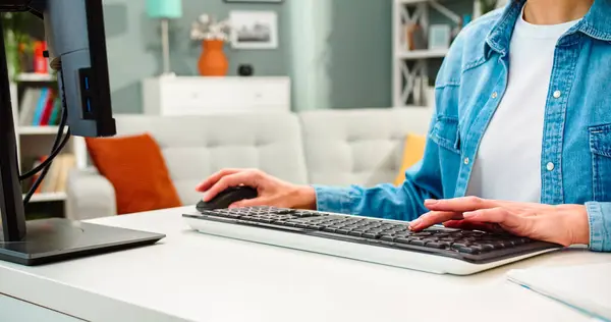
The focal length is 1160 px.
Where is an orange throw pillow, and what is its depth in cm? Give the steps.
Location: (134, 172)
Edges: (87, 138), (172, 207)
Apparent span = √((172 - 87)² + (207 - 138)²) = 109 px
True span ≈ 47.1 cm
Depth = focal length · true span / apparent span = 1160 · 47.1 / 109 = 501.2 cm
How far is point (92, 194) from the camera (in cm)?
467.4
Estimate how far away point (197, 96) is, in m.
7.212
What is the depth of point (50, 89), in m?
6.537
